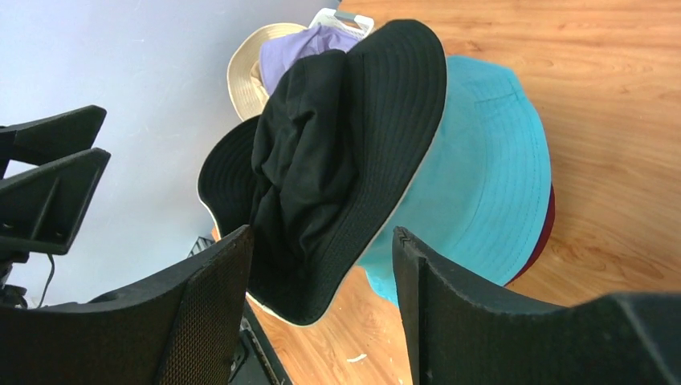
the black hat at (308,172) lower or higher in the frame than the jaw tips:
Higher
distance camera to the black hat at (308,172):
22 centimeters
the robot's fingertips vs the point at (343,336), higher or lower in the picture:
Higher
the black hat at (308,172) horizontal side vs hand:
Left
